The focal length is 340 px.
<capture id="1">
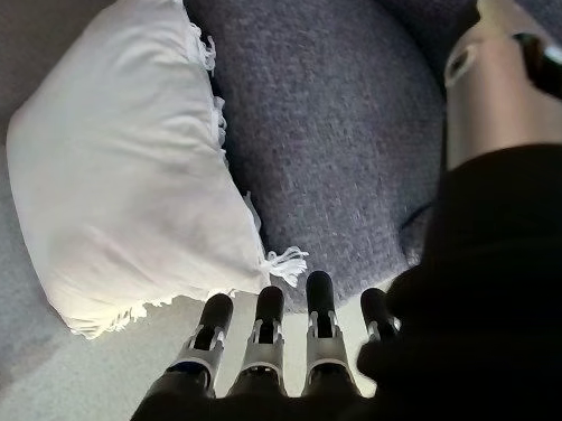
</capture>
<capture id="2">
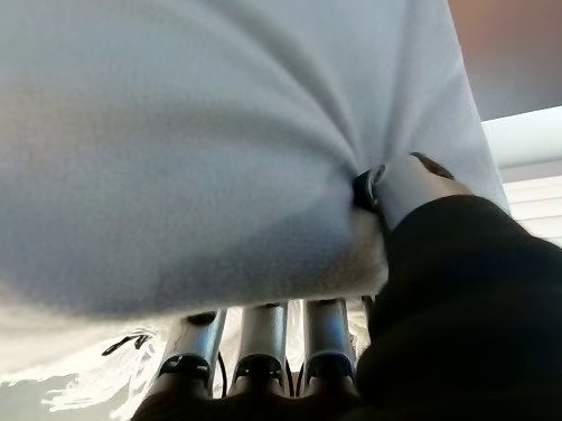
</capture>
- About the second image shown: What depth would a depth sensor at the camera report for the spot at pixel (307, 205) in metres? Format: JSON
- {"answer_m": 0.086}
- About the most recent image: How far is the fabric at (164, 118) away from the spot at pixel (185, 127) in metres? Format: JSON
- {"answer_m": 0.005}
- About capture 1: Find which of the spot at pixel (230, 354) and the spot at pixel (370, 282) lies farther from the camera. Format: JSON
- {"answer": "spot at pixel (230, 354)"}
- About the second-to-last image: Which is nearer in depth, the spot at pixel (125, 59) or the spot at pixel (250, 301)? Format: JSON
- {"answer": "spot at pixel (125, 59)"}
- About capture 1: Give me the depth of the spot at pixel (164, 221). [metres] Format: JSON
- {"answer_m": 0.370}
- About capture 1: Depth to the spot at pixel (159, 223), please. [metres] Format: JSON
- {"answer_m": 0.371}
